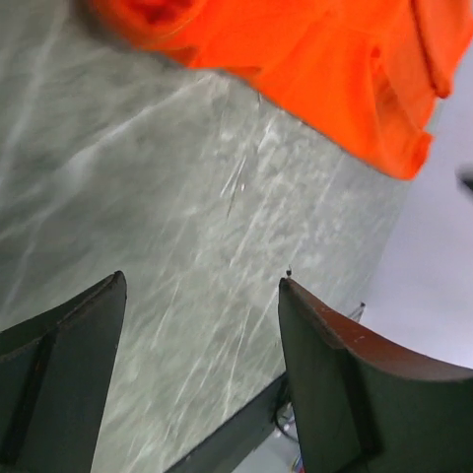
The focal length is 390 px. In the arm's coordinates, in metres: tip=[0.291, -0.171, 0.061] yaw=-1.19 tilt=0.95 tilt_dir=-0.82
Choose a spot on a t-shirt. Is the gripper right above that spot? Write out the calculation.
T-shirt: at (326, 54)
Spot straight below the gripper: (114, 239)
Gap right in the image ~ 0.178 m
Gap up in the image ~ 0.060 m
Image right, in the arm's axes = (cos(yaw), sin(yaw)) = (cos(-1.19), sin(-1.19)) = (0.372, -0.928)
Image up, in the arm's axes = (-sin(yaw), cos(yaw)) = (0.928, 0.372)
Move = gap right * image right + gap up * image up = 0.178 * (0.372, -0.928) + 0.060 * (0.928, 0.372) = (0.122, -0.143) m
New position = tip + move = (0.291, -0.171) + (0.122, -0.143) = (0.413, -0.314) m
Length of the move = sqrt(0.122**2 + (-0.143)**2) = 0.188 m
Lined up (within 0.02 m)? 0.188 >= 0.02, so no
